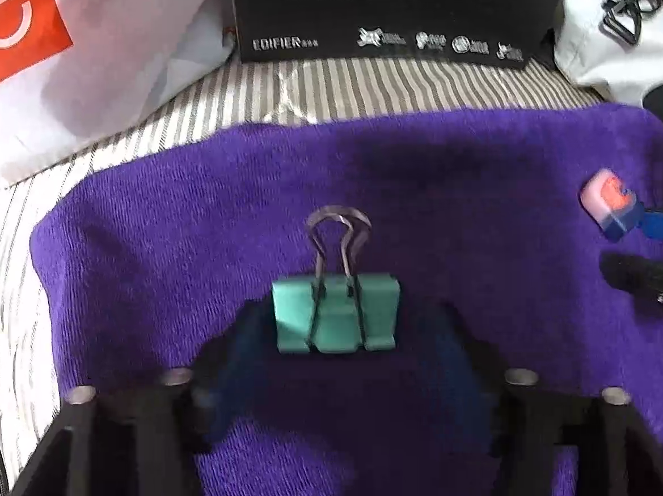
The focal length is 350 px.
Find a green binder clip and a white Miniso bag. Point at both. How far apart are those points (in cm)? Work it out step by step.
Green binder clip: at (326, 313), depth ≈ 11.1 cm
White Miniso bag: at (100, 47), depth ≈ 10.5 cm
Difference in the image plane ≈ 14.2 cm
Depth difference = 11.1 - 10.5 = 0.6 cm
Total distance = √(difference in the image plane² + depth difference²) = √(14.2² + 0.6²) = 14.2 cm
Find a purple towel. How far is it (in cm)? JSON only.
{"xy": [342, 464], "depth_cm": 9.8}
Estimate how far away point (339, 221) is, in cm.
14.1
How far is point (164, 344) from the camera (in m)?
0.110
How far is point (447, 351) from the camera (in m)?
0.091
